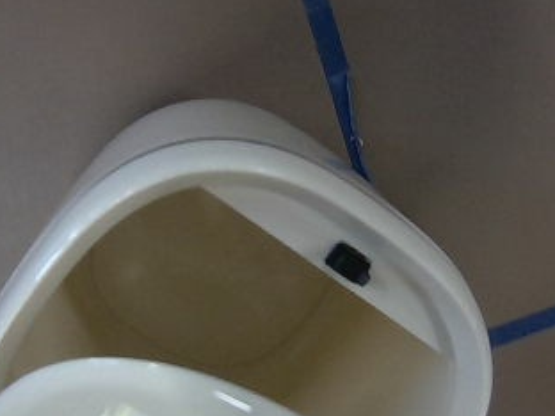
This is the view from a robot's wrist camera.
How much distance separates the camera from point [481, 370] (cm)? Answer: 22.1 cm
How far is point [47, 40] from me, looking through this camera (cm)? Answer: 31.4 cm
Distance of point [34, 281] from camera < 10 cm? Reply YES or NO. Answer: NO
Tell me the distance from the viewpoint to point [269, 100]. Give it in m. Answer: 0.330 m
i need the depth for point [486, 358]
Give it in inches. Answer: 8.7 in
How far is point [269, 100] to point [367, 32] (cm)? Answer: 4.7 cm
